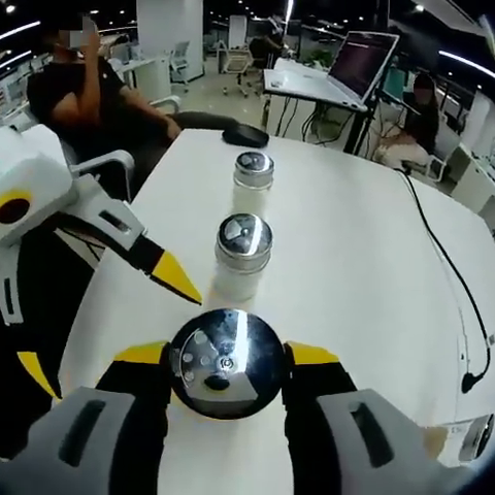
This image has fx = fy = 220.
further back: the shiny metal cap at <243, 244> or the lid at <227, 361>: The shiny metal cap.
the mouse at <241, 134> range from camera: 16 inches.
